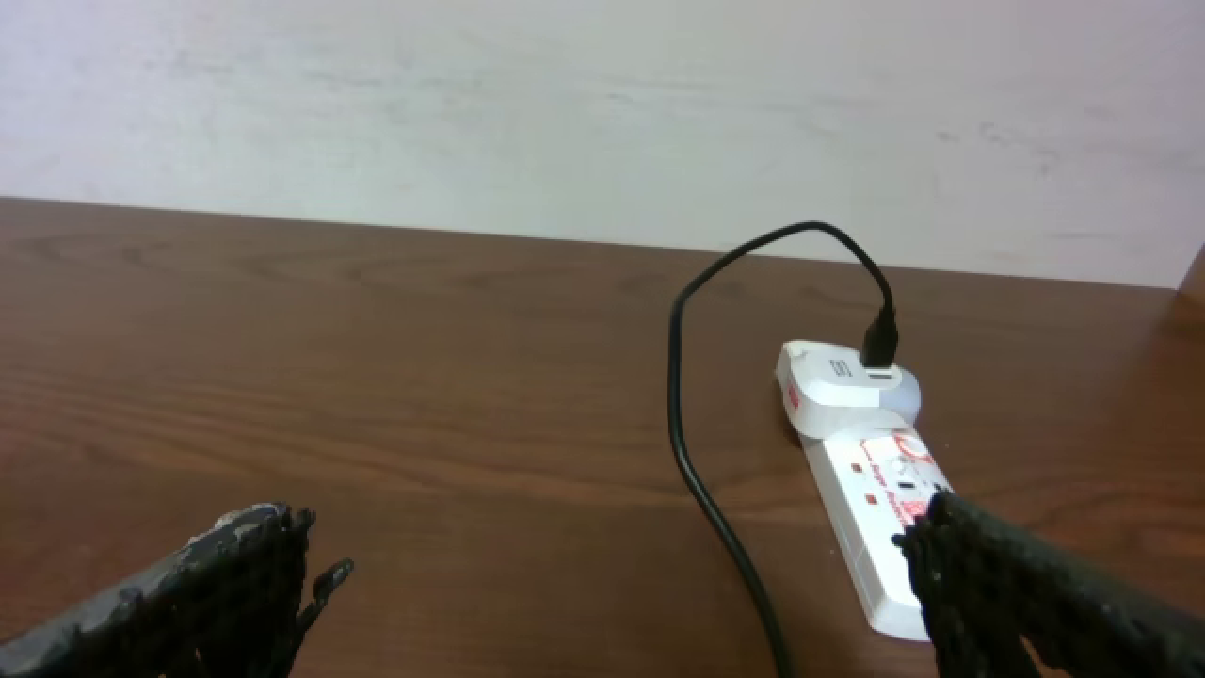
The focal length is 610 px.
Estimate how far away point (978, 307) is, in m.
0.55
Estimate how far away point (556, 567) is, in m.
0.29
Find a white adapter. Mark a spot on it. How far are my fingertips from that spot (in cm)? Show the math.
Where the fingertips would meet: at (595, 560), depth ≈ 9.5 cm
White adapter: at (851, 403), depth ≈ 32.9 cm
Forward = object depth − fingertip depth = 32.9 − 9.5 = 23.4 cm
Right of the fingertips ≈ 13.8 cm
Down from the fingertips ≈ 0.2 cm
Straight-line distance = √(forward² + right² + down²) = √(23.4² + 13.8² + 0.2²) = 27.2 cm
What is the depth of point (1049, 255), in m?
0.62
